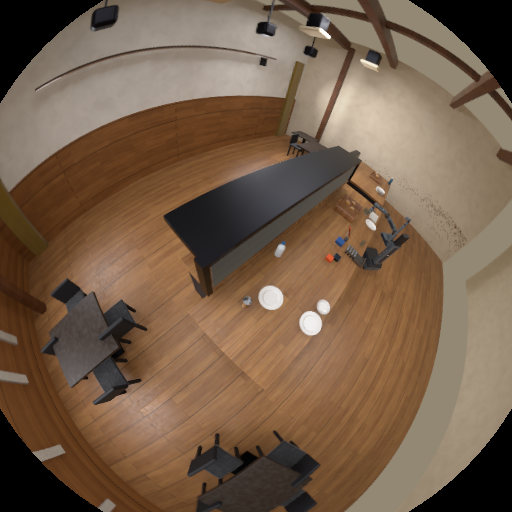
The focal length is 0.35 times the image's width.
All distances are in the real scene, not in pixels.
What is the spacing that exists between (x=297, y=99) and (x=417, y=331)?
9.23 meters

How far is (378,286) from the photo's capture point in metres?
3.37

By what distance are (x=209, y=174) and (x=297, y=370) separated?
474.1 centimetres

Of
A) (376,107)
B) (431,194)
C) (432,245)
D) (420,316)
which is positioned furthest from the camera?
(432,245)

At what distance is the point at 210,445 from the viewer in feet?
4.75

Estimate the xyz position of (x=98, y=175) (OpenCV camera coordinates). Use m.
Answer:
(-3.718, -1.900, 2.770)

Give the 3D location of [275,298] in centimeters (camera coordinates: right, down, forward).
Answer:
(21.6, 47.1, 194.4)

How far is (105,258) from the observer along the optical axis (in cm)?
259.6

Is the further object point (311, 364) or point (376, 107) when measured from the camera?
point (376, 107)

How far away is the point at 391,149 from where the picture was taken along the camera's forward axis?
4.35 metres

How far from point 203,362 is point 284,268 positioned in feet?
5.67

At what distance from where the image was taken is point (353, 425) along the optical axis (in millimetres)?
1766

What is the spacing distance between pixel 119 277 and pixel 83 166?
9.069 ft

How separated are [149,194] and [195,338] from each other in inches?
133.88

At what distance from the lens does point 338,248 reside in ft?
8.28

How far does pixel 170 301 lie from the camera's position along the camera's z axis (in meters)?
2.51

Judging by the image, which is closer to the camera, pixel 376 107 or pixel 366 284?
pixel 366 284

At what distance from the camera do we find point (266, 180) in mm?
1745

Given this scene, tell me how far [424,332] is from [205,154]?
8.14 meters

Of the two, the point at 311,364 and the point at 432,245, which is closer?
the point at 311,364

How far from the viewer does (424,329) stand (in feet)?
9.66

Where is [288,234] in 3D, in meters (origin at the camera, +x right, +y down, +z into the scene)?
(0.455, -0.301, 2.475)

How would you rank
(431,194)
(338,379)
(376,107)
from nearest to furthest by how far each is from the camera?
(338,379), (376,107), (431,194)
